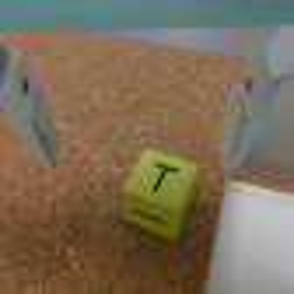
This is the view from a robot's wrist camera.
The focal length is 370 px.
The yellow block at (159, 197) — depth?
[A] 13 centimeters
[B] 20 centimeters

B

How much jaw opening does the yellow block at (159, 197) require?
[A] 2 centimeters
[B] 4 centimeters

B

